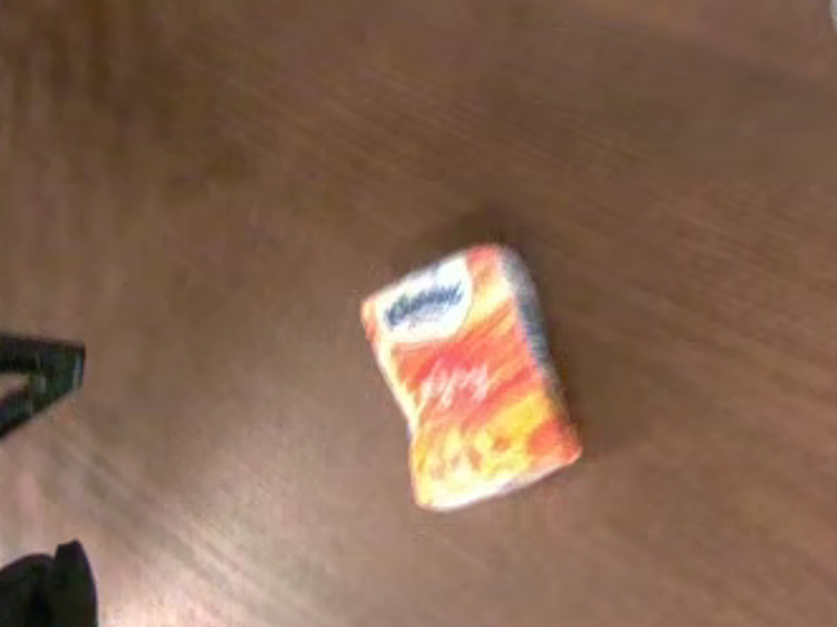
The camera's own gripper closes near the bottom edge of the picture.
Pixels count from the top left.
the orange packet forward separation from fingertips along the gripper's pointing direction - 0.170 metres
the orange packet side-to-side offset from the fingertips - 0.009 metres left
